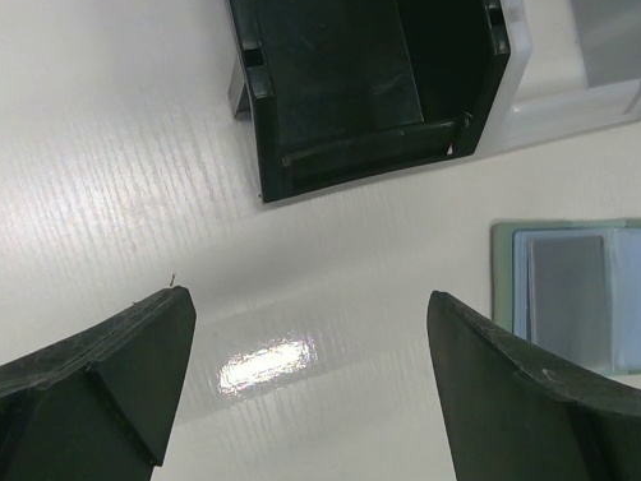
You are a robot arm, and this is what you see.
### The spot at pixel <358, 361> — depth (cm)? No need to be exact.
29 centimetres.

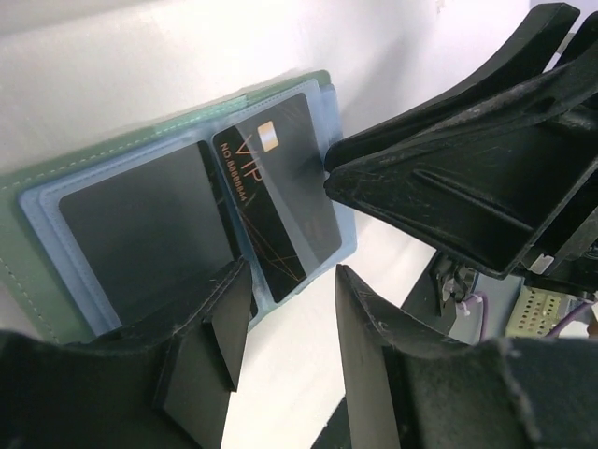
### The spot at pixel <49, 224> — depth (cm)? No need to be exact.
11 centimetres.

